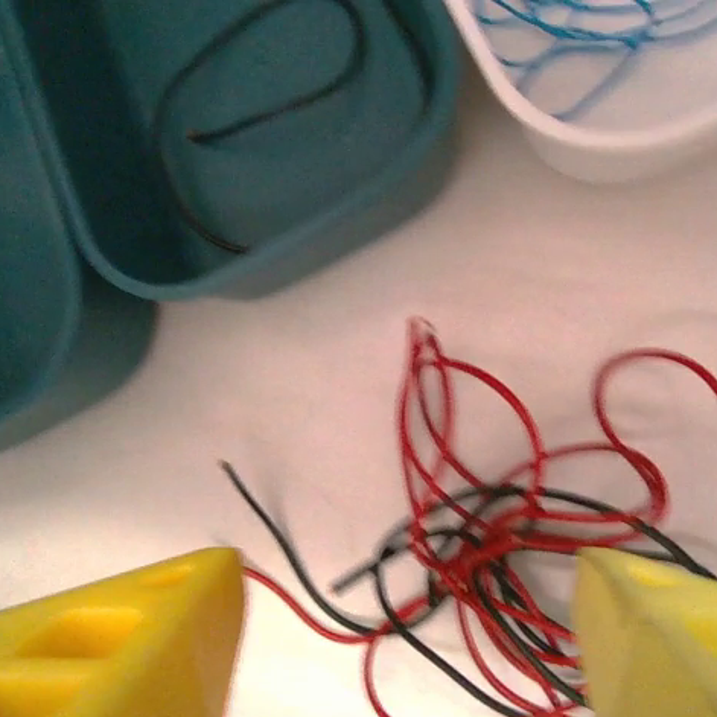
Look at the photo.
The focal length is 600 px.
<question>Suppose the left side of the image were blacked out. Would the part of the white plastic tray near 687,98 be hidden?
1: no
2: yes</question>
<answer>1</answer>
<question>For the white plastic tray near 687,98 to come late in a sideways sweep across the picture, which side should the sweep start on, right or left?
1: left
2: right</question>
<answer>1</answer>
